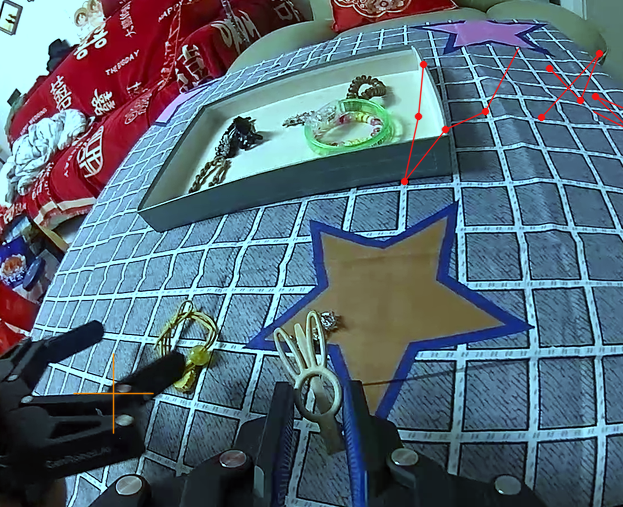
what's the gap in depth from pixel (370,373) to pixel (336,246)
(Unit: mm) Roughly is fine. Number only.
62
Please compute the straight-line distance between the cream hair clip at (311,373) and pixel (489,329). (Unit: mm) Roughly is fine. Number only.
101
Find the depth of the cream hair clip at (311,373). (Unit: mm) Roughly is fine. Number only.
121
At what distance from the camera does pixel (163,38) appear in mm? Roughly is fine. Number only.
1375
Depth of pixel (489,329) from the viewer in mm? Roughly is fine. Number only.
159
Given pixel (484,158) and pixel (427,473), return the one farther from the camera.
pixel (484,158)
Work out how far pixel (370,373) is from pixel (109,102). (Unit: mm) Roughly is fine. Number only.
2158
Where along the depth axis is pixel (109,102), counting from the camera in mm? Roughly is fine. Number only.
1644
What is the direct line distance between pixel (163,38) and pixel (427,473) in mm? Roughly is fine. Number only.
1915
